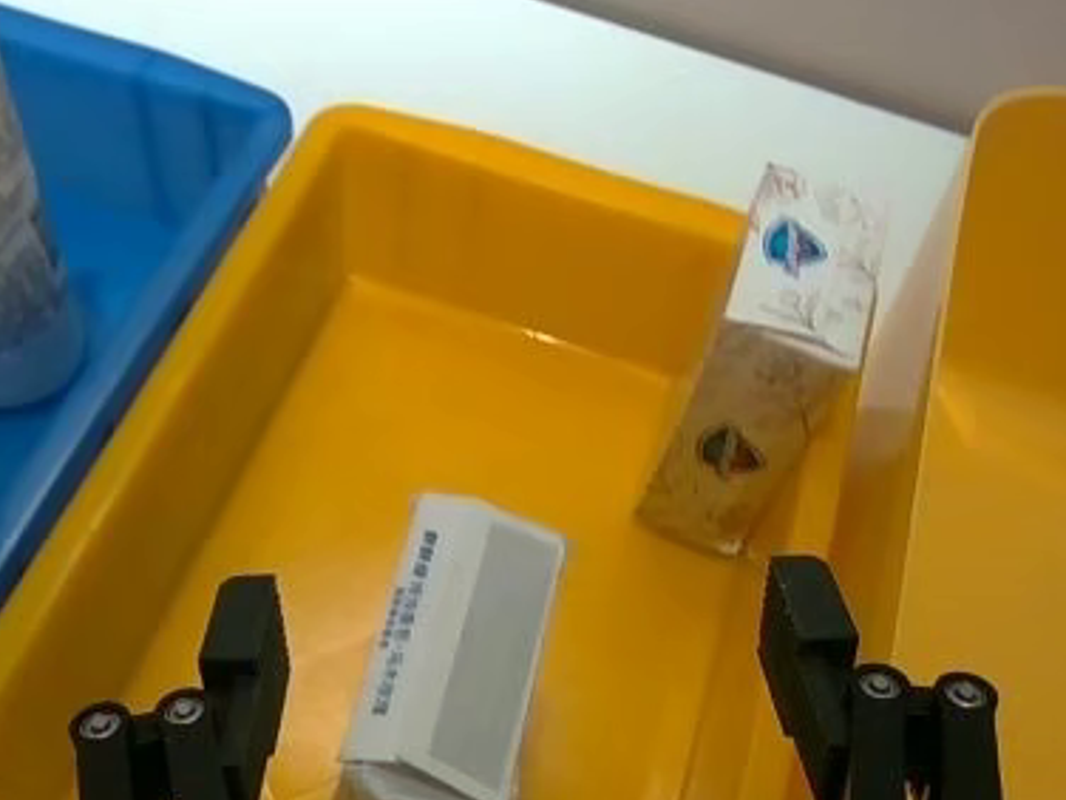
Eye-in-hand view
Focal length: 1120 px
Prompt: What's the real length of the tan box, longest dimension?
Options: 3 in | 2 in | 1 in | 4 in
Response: 4 in

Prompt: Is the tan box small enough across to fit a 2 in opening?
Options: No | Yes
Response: Yes

